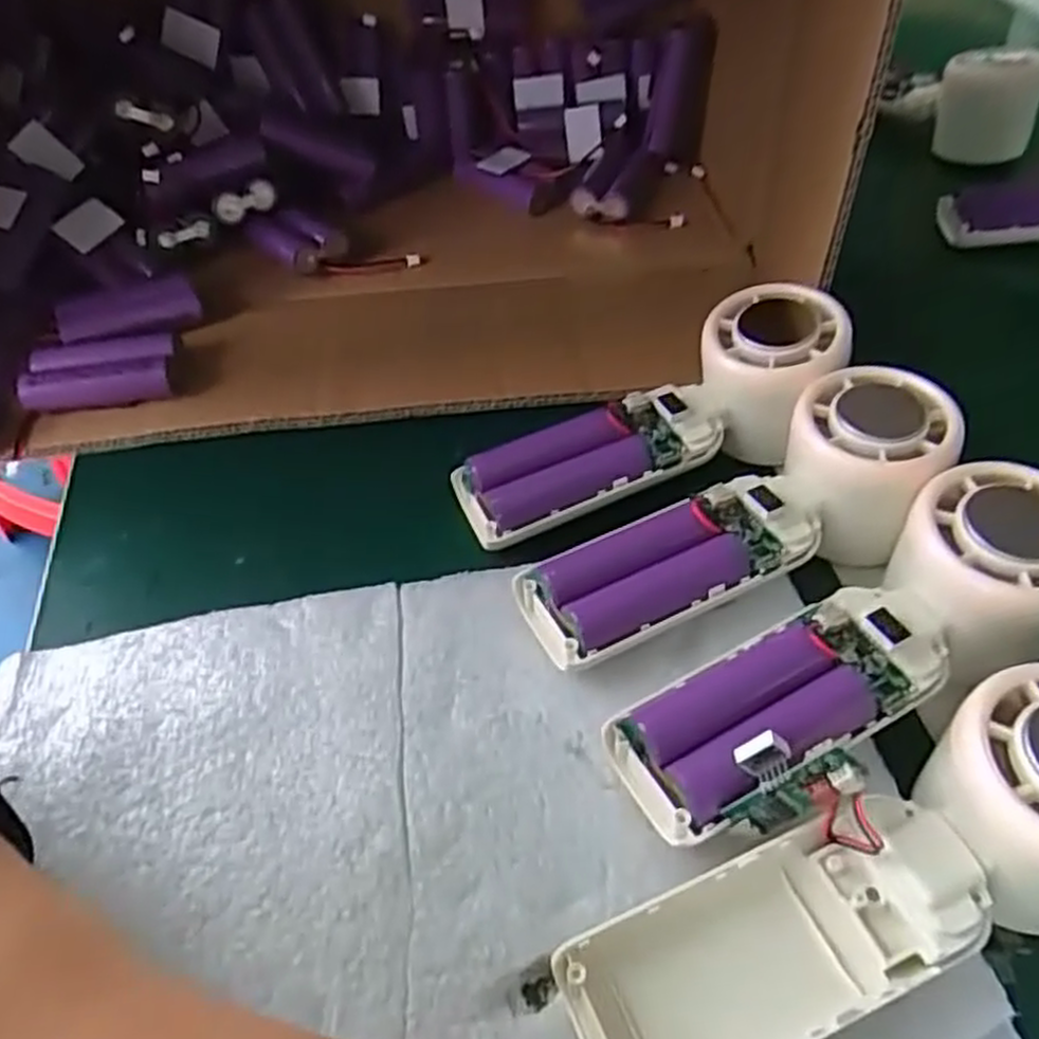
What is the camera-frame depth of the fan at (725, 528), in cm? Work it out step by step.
Edge pixels: (555, 664), (957, 403)
True span parallel to the image plane ≈ 16.8 cm
Span in pixels = √((957 - 555)² + (664 - 403)²) = 479 px
Focal length ≈ 830 px
Depth = focal length × true span / span in pixels = 830 × 16.8 / 479 = 29.1 cm
